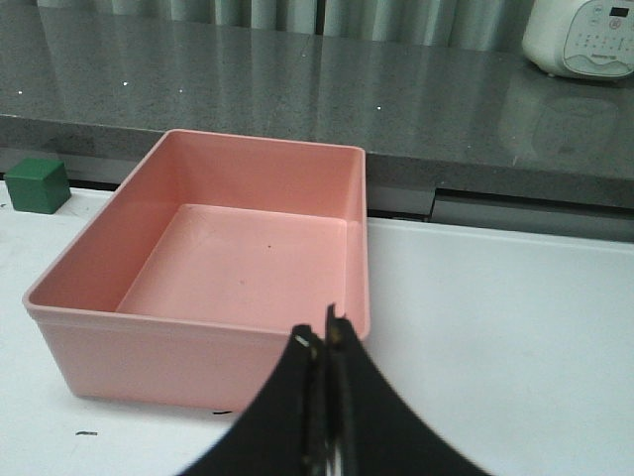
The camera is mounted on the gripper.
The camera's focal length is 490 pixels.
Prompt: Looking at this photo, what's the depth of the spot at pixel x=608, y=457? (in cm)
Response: approximately 38.0 cm

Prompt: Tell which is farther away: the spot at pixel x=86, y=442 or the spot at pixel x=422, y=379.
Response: the spot at pixel x=422, y=379

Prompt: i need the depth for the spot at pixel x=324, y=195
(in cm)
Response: approximately 61.5 cm

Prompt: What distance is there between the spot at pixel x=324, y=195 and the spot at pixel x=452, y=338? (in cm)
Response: approximately 23.7 cm

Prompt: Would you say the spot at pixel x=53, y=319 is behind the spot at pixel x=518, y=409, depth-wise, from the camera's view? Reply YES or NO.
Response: NO

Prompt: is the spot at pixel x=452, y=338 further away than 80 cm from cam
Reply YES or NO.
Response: NO

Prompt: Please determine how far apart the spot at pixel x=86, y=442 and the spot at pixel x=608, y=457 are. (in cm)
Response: approximately 39.6 cm

